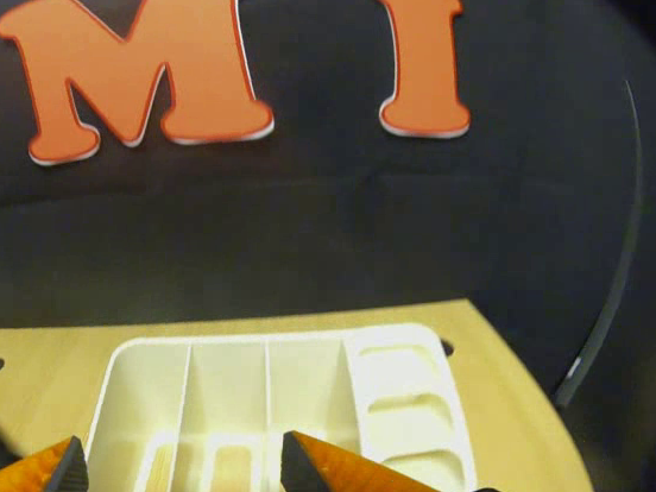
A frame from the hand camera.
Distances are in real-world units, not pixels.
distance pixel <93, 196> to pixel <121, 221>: 6.6 cm
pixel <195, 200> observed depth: 54.1 cm
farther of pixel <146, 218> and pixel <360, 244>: Pixel <360, 244>
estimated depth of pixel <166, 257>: 58.4 cm
